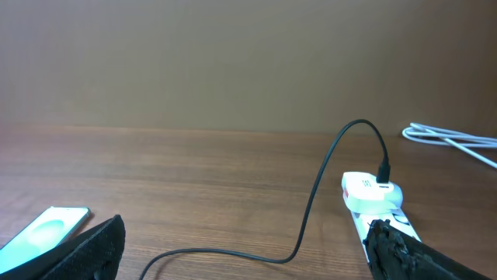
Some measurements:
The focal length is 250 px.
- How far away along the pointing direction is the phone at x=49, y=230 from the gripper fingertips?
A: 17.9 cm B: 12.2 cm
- A
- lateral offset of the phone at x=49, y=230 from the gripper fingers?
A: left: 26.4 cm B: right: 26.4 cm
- A
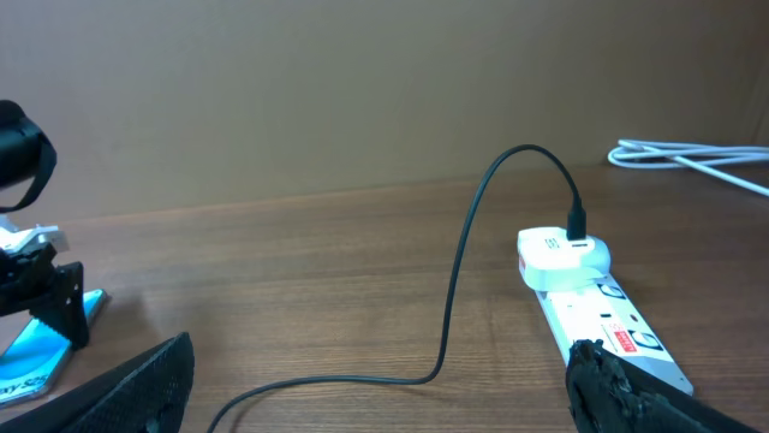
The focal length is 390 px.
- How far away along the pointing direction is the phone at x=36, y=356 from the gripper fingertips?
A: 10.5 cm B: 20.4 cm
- B
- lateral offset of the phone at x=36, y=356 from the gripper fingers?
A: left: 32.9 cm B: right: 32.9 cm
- A
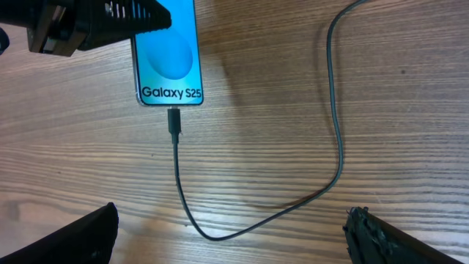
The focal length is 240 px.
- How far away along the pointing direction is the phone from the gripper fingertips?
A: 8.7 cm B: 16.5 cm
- B
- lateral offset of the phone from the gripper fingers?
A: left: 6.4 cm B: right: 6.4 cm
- A
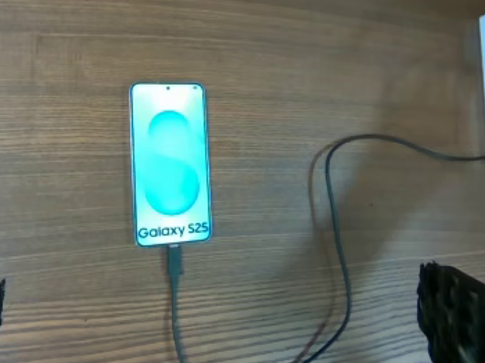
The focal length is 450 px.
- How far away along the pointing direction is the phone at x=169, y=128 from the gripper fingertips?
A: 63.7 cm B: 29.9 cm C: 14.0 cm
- B
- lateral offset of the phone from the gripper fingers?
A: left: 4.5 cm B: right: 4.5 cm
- A
